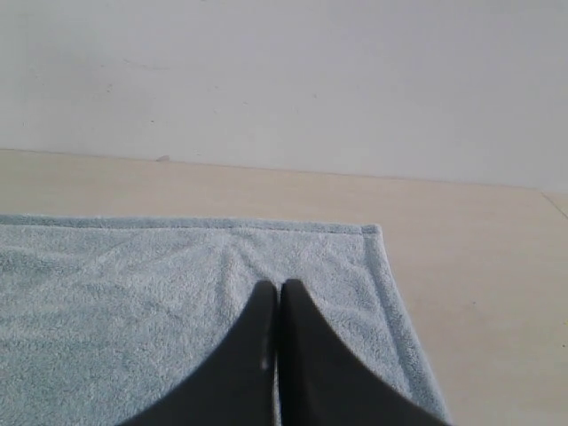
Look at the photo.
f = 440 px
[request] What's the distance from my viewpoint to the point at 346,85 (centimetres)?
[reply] 62.0
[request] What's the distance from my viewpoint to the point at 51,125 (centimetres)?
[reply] 68.7
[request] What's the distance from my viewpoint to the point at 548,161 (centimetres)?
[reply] 66.4
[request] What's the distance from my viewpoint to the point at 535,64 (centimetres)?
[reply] 58.5
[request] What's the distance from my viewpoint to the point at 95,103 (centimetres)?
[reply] 66.2
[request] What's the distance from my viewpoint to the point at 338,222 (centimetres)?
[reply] 56.2
